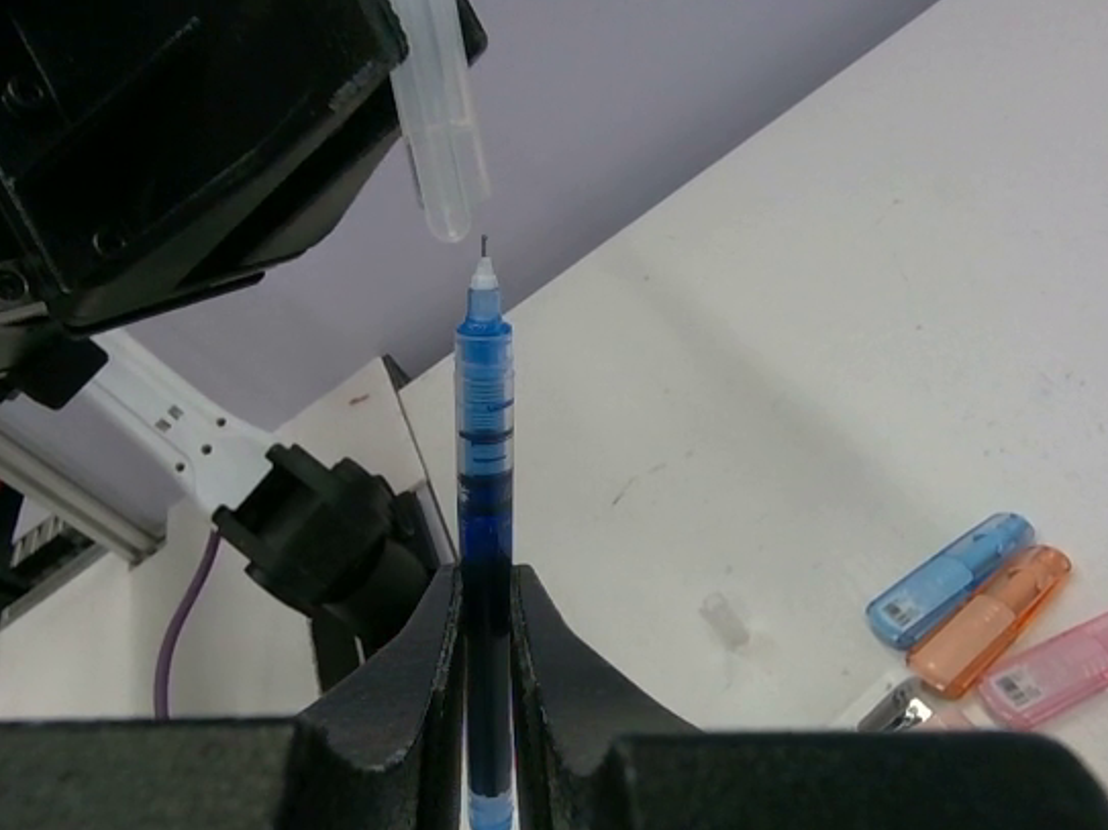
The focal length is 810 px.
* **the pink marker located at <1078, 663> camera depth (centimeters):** 32.3
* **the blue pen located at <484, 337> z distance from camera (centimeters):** 12.2
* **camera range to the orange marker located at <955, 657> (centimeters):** 34.8
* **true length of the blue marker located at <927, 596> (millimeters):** 87
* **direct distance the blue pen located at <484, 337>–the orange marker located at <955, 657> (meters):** 0.320
